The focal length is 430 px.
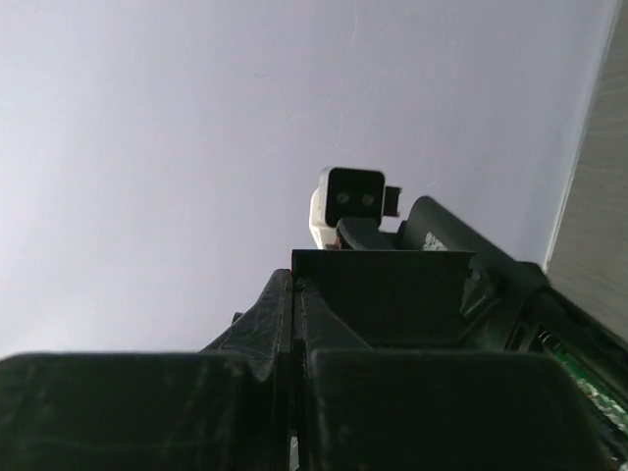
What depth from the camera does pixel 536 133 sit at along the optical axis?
0.617 metres

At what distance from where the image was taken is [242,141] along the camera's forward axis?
23.82 inches

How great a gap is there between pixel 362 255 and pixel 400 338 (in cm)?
3.4

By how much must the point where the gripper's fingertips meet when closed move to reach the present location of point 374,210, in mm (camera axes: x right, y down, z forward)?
(49, -35, 148)

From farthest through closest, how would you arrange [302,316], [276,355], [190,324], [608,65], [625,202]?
[190,324]
[608,65]
[625,202]
[302,316]
[276,355]

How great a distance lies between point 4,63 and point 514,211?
29.83 inches

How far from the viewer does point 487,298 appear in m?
0.150

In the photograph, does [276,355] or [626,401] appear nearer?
[276,355]

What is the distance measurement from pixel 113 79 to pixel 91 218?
20.1 centimetres

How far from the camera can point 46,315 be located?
2.131 feet

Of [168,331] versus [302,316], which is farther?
[168,331]

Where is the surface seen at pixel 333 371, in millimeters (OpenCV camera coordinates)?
(1, 11, 34)

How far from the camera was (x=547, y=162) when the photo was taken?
0.625 meters

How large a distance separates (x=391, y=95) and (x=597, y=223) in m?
0.303

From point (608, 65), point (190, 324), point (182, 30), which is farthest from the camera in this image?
point (190, 324)

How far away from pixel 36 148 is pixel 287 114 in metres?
0.363

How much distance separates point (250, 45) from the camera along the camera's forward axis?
1.900 feet

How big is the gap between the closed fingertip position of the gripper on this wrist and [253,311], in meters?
0.044

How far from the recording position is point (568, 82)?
602mm

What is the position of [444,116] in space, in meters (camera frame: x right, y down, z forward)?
(0.185, -0.170, 0.608)

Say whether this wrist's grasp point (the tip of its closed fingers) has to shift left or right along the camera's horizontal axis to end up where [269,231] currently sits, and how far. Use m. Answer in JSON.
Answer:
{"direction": "left", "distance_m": 0.060}

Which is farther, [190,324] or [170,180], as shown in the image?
[190,324]

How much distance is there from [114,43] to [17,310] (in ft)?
1.418

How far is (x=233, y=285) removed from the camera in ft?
2.127

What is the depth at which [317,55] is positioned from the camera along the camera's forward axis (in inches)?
23.06

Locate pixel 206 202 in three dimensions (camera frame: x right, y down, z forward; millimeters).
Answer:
(-159, -48, 621)

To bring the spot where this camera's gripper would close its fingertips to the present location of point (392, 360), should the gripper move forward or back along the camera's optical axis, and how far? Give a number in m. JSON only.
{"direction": "back", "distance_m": 0.115}
